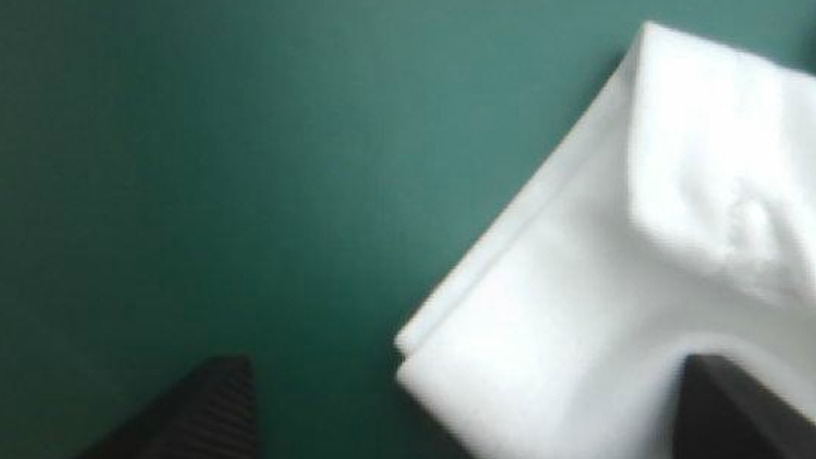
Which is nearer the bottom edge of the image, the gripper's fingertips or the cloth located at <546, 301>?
the gripper's fingertips
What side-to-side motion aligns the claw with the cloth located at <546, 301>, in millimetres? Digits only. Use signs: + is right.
12
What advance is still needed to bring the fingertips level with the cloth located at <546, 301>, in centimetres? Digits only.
1
